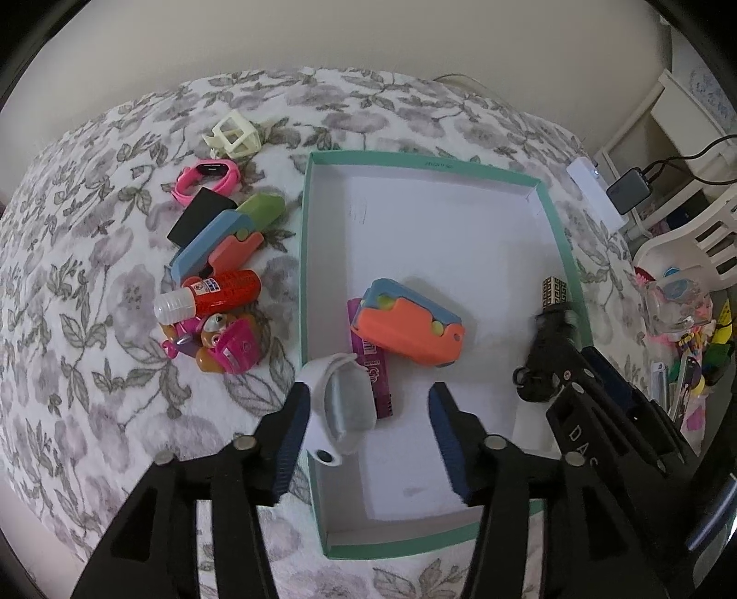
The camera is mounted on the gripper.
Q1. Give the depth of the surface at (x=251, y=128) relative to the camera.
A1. 8.1 inches

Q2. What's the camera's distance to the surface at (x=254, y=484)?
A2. 2.5 inches

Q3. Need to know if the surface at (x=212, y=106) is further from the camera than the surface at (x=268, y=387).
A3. yes

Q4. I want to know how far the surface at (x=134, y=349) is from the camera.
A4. 6.7 inches

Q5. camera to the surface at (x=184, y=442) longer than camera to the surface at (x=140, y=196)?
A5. no

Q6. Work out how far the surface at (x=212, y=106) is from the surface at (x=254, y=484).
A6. 16.0 inches

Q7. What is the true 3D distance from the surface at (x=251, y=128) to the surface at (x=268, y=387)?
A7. 9.0 inches

